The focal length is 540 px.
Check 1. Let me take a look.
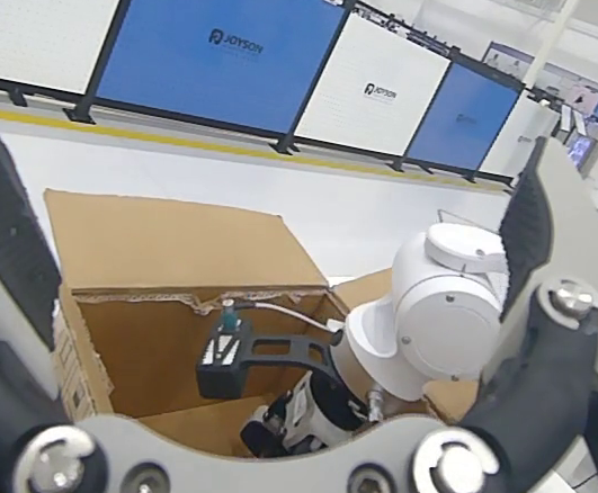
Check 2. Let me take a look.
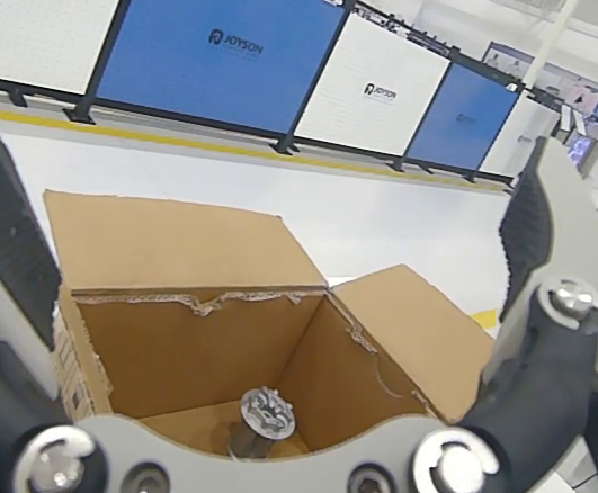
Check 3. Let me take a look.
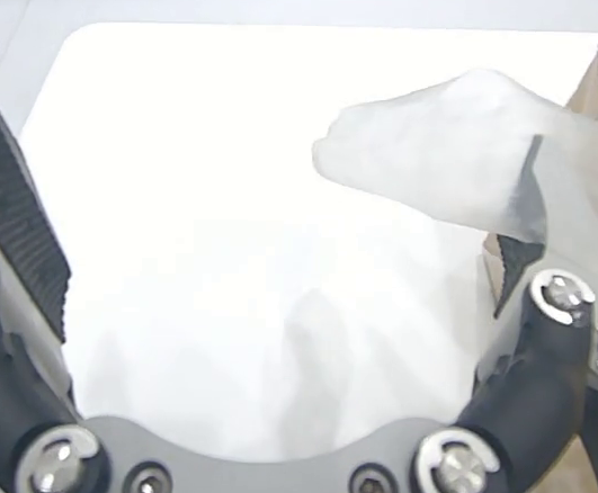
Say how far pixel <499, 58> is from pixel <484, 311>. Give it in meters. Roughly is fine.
0.2 metres

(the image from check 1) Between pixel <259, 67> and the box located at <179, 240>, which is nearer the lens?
the box located at <179, 240>

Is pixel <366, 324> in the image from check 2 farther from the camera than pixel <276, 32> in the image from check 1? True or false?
false

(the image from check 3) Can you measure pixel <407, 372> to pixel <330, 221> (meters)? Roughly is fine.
0.1 metres

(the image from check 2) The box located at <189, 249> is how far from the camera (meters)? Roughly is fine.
0.6 metres

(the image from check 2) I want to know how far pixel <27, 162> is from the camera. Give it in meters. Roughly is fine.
2.1 metres

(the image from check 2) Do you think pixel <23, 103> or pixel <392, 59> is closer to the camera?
pixel <23, 103>

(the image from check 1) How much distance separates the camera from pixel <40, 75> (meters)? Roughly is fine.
2.4 metres

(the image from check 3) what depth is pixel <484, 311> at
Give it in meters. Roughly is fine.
0.3 metres

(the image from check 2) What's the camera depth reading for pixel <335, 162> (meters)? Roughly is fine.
4.0 metres

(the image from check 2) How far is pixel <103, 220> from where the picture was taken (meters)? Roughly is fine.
0.5 metres

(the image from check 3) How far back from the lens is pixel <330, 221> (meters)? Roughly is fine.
0.3 metres

